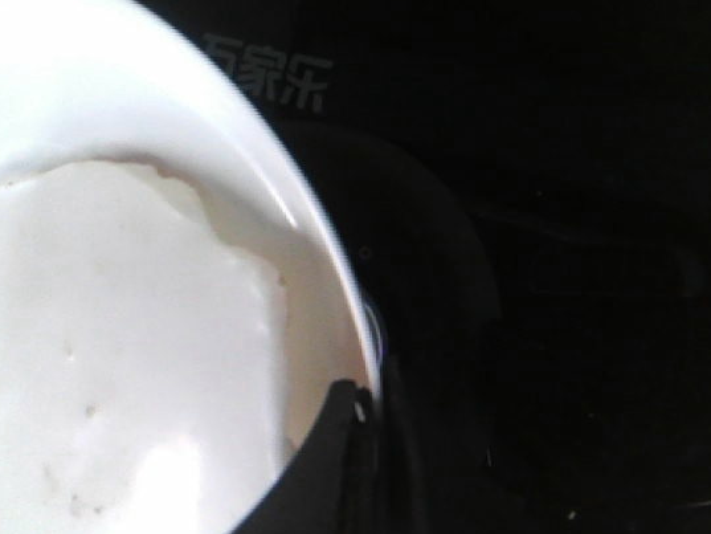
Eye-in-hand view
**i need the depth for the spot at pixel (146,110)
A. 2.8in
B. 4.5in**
B

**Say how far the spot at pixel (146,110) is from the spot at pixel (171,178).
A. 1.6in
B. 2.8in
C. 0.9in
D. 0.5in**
D

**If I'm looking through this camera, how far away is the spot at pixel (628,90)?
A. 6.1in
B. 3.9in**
A

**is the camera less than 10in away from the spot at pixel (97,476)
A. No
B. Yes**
B

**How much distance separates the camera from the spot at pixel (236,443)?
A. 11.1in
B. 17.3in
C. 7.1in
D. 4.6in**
D

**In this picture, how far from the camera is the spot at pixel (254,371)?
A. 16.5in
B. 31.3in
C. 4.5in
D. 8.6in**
C

